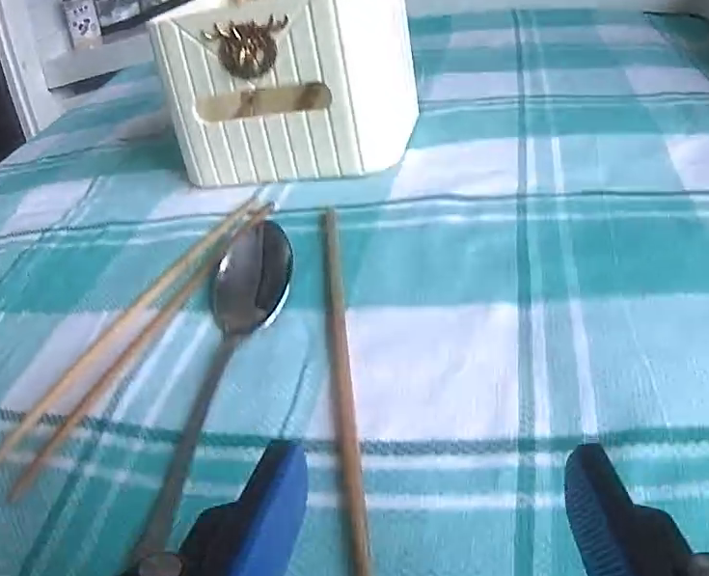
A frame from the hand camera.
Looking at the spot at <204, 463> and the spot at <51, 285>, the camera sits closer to the spot at <204, 463>.
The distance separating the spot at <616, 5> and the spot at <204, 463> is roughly 0.745 m.
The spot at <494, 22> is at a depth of 0.681 m.
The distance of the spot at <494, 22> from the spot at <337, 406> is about 0.619 m.
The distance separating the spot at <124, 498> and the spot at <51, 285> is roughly 0.200 m.
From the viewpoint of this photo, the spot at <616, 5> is 0.664 m away.
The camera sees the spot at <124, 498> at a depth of 0.205 m.
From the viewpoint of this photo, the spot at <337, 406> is 0.226 m away.
